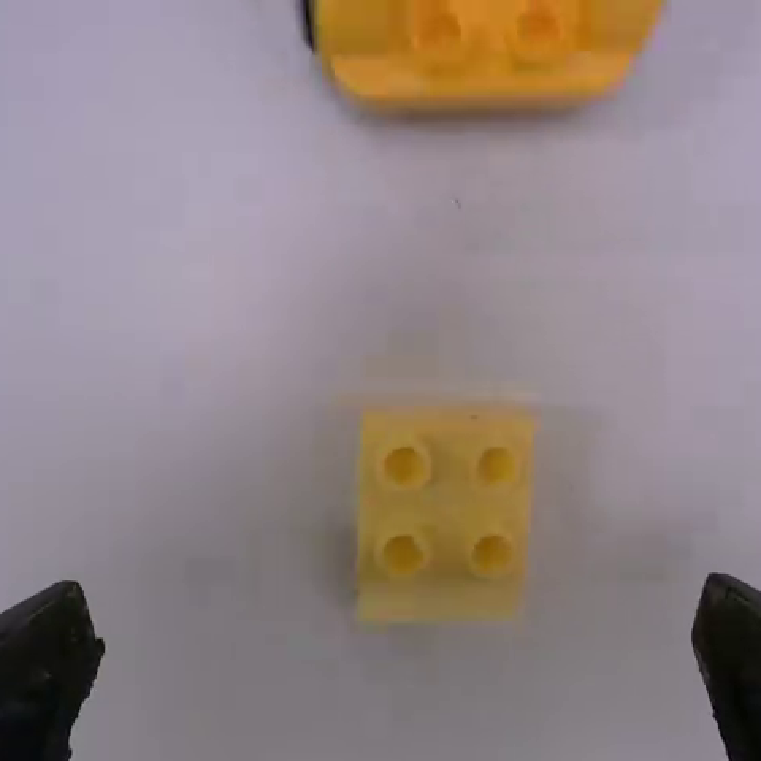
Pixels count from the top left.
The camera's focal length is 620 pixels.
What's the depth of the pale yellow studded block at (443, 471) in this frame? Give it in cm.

Its depth is about 11.5 centimetres.

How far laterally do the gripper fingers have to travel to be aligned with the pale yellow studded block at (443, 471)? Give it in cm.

That's 0.9 centimetres to the right.

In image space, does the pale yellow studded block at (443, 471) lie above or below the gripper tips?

The pale yellow studded block at (443, 471) appears above the gripper tips in the photo.

